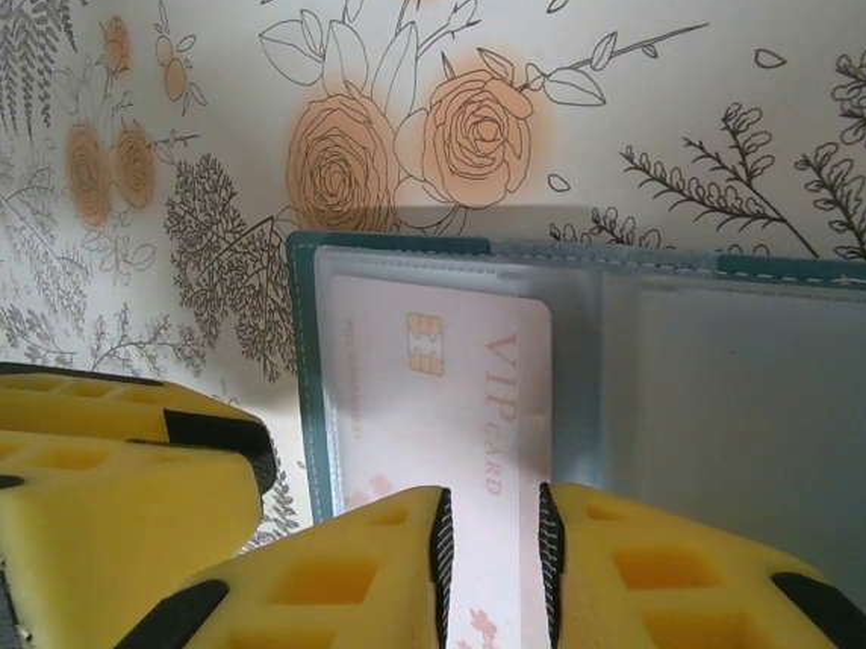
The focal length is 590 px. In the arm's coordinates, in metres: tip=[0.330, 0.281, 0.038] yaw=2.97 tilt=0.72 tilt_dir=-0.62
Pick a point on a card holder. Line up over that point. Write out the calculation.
Card holder: at (775, 400)
Where the gripper would land: (532, 485)
Gap right in the picture ≈ 0.037 m
Gap up in the picture ≈ 0.022 m
Picture right, in the arm's axes = (cos(yaw), sin(yaw)) = (cos(2.97), sin(2.97)) = (-0.985, 0.171)
Picture up, in the arm's axes = (-sin(yaw), cos(yaw)) = (-0.171, -0.985)
Move = gap right × picture right + gap up × picture up = 0.037 × (-0.985, 0.171) + 0.022 × (-0.171, -0.985) = (-0.040, -0.015) m
New position = tip + move = (0.330, 0.281) + (-0.040, -0.015) = (0.290, 0.266) m
Distance to move = √((-0.040)² + (-0.015)²) = 0.043 m
Lined up already (within 0.02 m)? 0.043 ≥ 0.02, so no
